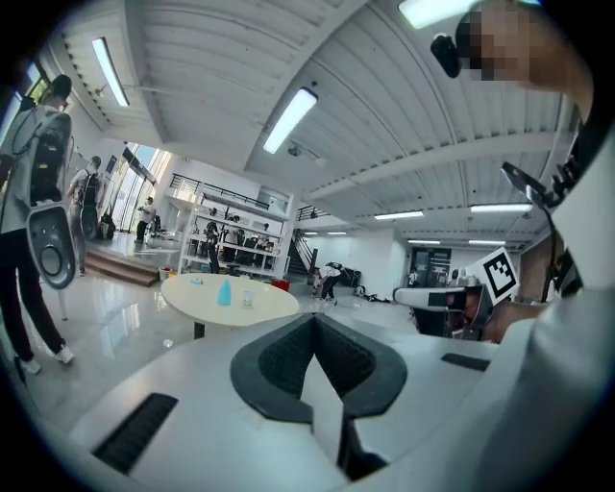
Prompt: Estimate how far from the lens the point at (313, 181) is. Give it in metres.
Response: 3.299

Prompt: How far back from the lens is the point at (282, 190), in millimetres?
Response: 3480

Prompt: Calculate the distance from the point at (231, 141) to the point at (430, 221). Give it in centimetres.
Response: 545.6

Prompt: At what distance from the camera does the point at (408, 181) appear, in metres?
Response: 2.306

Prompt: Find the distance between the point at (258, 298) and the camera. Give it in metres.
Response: 0.987

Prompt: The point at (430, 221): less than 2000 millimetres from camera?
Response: No

